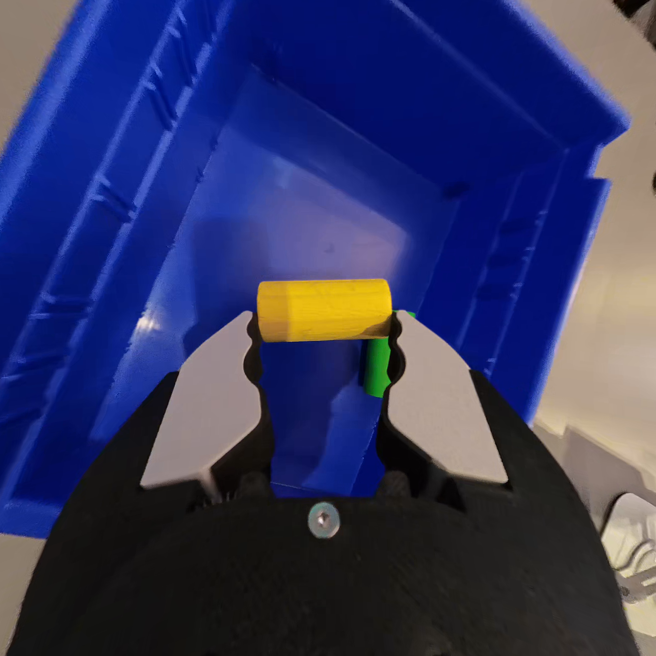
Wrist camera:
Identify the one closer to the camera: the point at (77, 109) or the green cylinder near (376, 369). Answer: The point at (77, 109).
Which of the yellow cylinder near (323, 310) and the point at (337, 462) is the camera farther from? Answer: The point at (337, 462).
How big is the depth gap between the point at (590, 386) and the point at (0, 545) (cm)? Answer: ~16.9 cm.
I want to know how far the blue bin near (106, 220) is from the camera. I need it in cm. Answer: ~11.1 cm.
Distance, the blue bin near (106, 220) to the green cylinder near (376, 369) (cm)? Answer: ~16.4 cm.
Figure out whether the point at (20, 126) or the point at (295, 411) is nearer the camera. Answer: The point at (20, 126).
